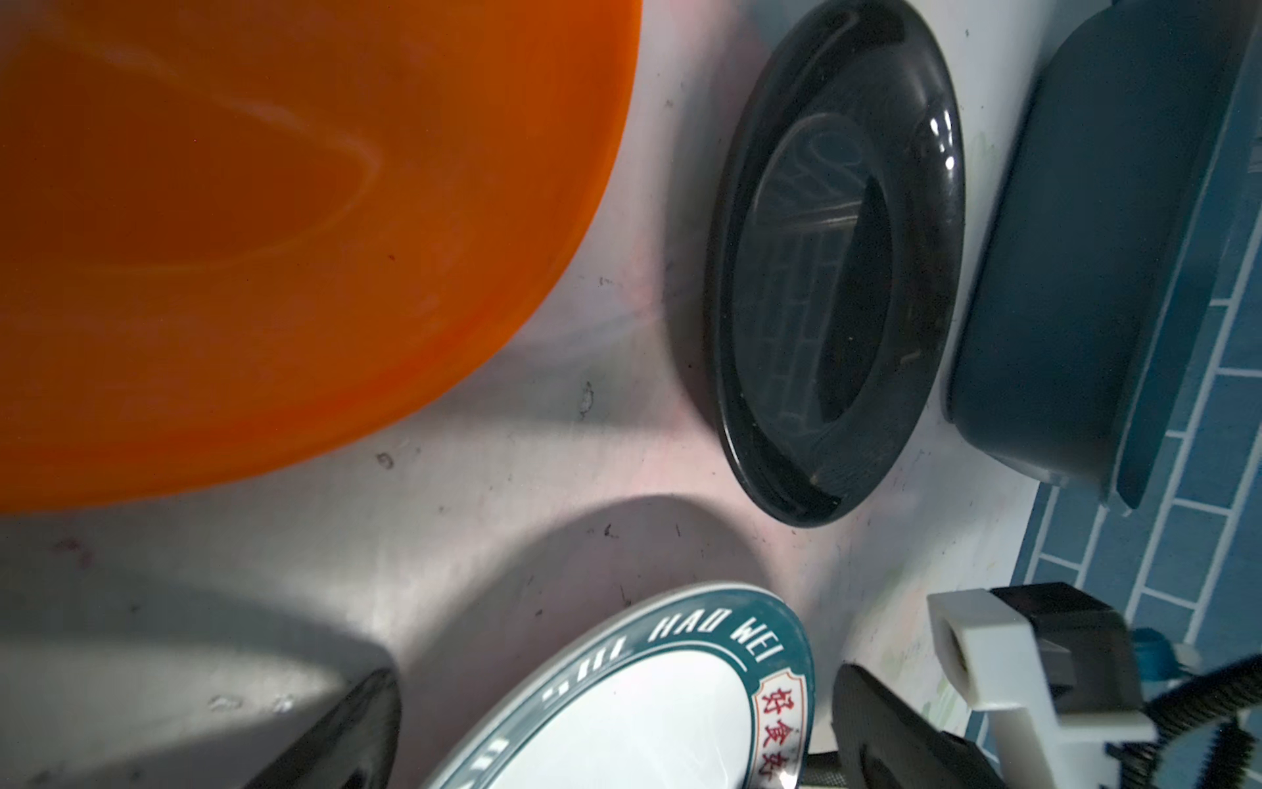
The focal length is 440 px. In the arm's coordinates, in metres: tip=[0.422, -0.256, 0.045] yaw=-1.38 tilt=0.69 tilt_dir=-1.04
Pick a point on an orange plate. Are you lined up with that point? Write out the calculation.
Orange plate: at (304, 187)
Where the gripper would land, going straight down: (583, 638)
Error right in the picture ~ -0.041 m
Error up in the picture ~ 0.089 m
Picture right, in the arm's axes = (cos(yaw), sin(yaw)) = (cos(-1.38), sin(-1.38)) = (0.190, -0.982)
Picture up, in the arm's axes = (-sin(yaw), cos(yaw)) = (0.982, 0.190)
Move = error right * picture right + error up * picture up = -0.041 * (0.190, -0.982) + 0.089 * (0.982, 0.190) = (0.080, 0.057) m
Target = tip + move = (0.422, -0.256) + (0.080, 0.057) = (0.502, -0.199) m
Distance to move = sqrt(0.080**2 + 0.057**2) = 0.098 m
Lined up (within 0.02 m)? 0.098 >= 0.02, so no
